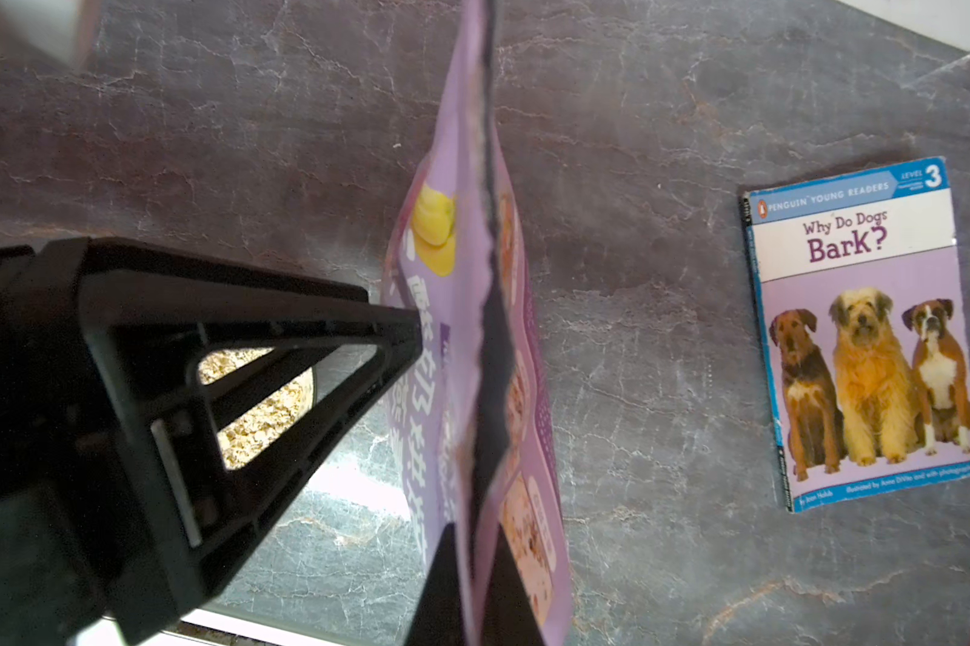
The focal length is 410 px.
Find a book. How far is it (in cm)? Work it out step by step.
Position in the image: (852, 238)
Edges: (842, 175), (888, 491)
Apparent span = √((888 − 842)² + (491 − 175)²) = 319 px
Real span ≈ 22.7 cm
Depth = focal length × real span ÷ apparent span = 410 × 22.7 ÷ 319 = 29.2 cm
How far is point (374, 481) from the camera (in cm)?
27.4
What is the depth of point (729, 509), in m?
0.308
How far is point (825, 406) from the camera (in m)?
0.311
